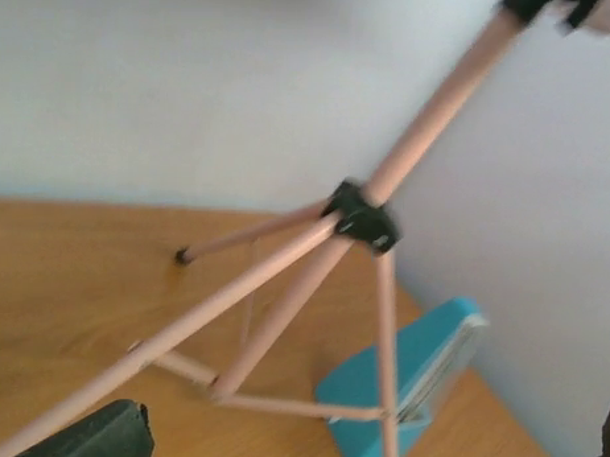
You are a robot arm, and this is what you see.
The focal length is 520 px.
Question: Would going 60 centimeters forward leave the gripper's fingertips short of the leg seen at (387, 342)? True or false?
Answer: False.

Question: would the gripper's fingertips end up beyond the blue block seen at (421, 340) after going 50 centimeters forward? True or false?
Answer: True.

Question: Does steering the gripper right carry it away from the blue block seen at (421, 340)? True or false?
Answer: False.

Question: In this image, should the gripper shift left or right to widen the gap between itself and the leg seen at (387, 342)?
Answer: Left.

